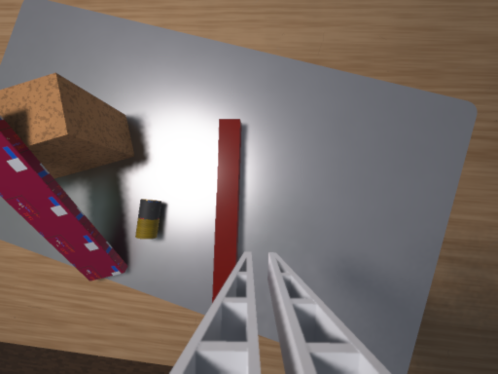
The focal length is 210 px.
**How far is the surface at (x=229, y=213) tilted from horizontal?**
0°.

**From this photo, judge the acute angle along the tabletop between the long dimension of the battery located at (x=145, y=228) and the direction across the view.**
84°.

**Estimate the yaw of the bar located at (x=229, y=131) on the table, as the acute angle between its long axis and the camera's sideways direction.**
88°.

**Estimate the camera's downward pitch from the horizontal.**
85°.

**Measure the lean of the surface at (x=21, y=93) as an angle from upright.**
90°.

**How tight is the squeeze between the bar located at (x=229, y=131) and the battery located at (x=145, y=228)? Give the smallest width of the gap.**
76 millimeters.

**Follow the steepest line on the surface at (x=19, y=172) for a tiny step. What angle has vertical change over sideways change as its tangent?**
34°.

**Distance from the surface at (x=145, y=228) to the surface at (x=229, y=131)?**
164 millimeters.

